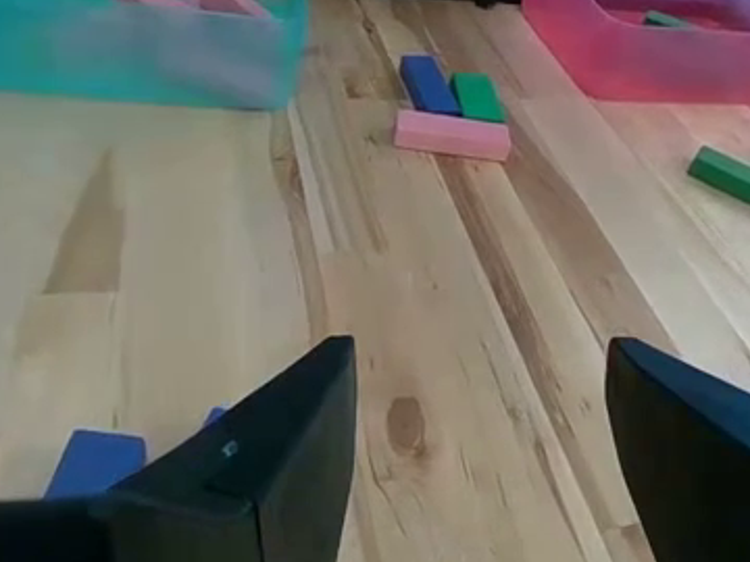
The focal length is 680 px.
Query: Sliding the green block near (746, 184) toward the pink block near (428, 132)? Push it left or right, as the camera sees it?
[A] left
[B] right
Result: [A]
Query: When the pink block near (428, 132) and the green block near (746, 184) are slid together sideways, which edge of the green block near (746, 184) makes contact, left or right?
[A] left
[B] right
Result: [A]
